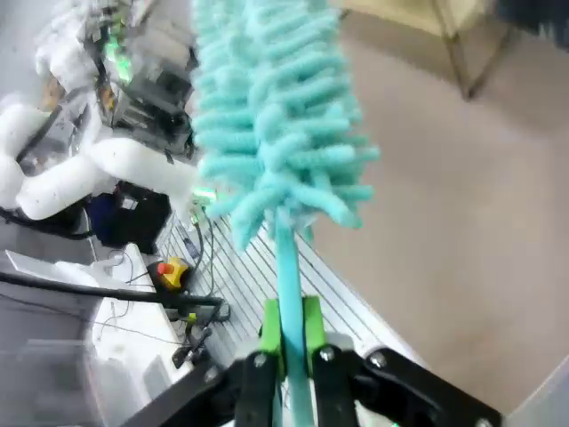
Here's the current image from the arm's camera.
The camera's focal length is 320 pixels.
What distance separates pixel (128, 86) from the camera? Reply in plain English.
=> The camera is separated from pixel (128, 86) by 1946 millimetres.
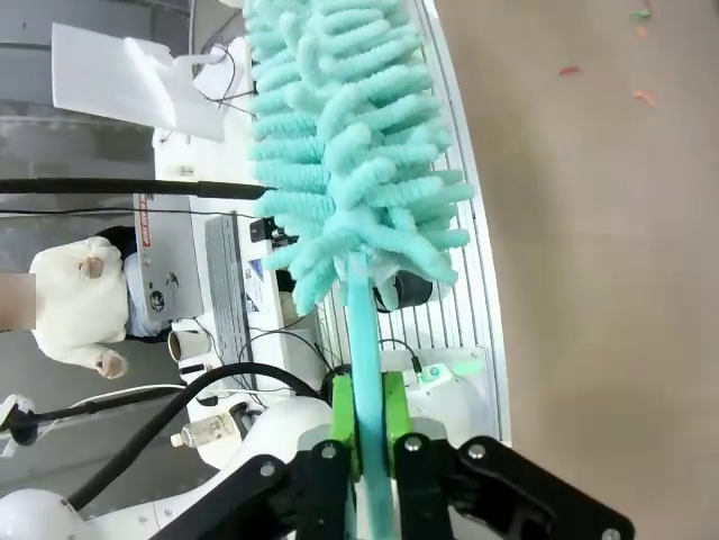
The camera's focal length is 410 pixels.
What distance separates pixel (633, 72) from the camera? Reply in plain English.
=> The camera is separated from pixel (633, 72) by 356 millimetres.
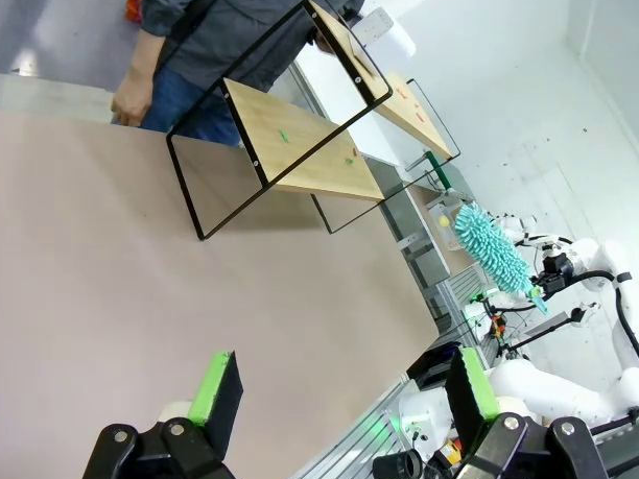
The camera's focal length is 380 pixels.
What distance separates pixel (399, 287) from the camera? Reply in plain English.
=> The camera is separated from pixel (399, 287) by 1075 millimetres.
